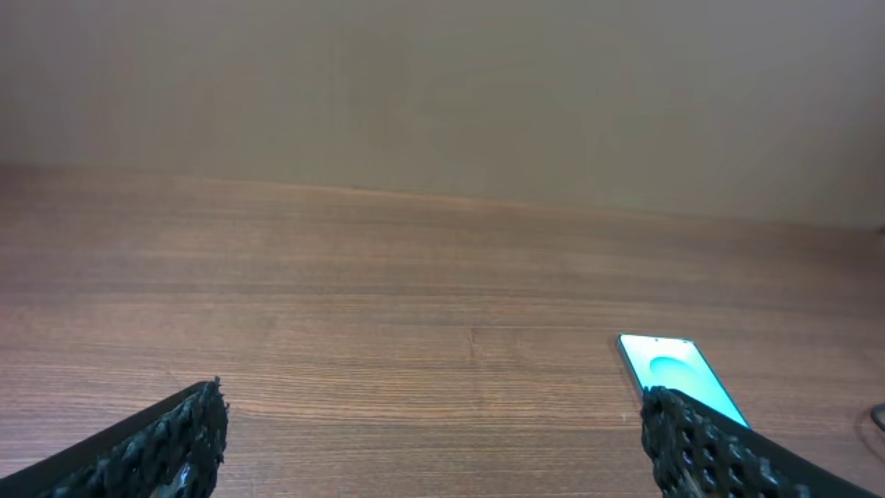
[INFO] the phone offset from gripper (L/R): right by 19 centimetres
[INFO] the phone distance to camera: 37 centimetres
